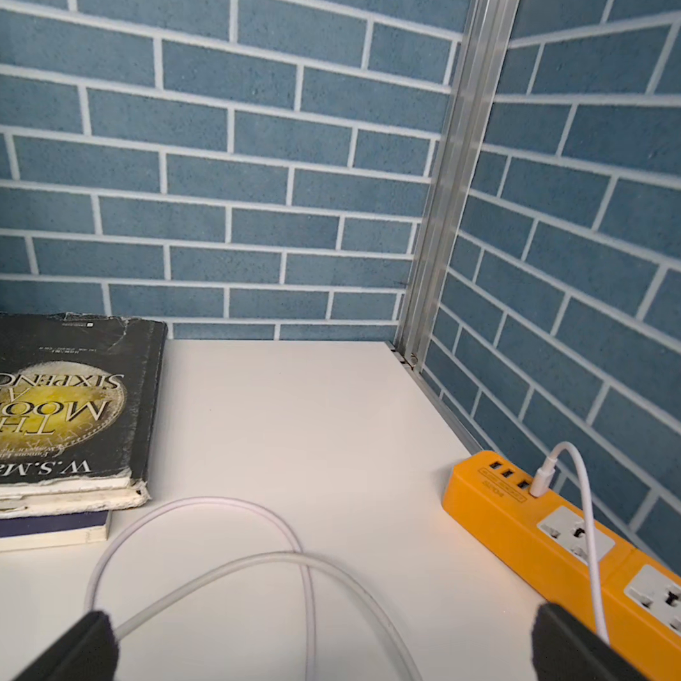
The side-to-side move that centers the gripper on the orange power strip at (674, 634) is 0.177 meters right.
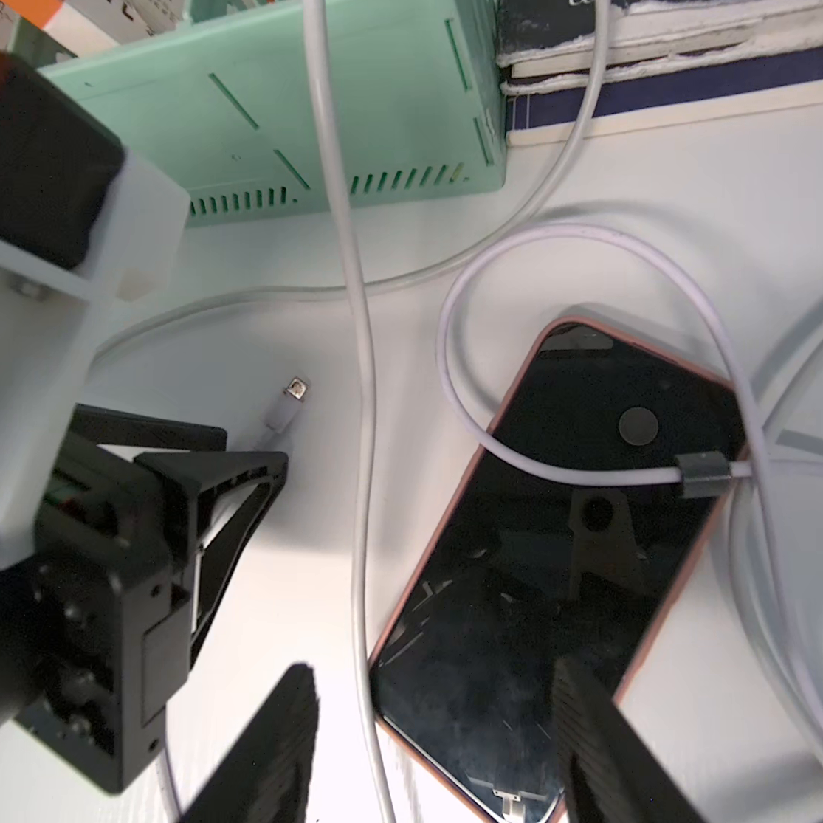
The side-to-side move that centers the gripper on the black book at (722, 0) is 0.097 meters right.
